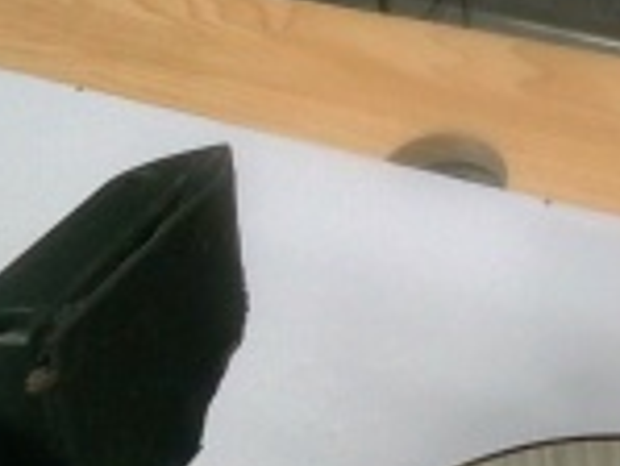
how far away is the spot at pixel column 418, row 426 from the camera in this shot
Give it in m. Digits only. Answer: 0.262
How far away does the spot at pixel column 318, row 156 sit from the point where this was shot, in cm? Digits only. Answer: 33.9
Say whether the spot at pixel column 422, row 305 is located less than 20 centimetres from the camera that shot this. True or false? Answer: False
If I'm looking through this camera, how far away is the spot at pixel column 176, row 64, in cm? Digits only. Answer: 42.7
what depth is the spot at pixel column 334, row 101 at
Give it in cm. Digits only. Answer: 38.9
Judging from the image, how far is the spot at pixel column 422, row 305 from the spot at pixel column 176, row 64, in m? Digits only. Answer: 0.196
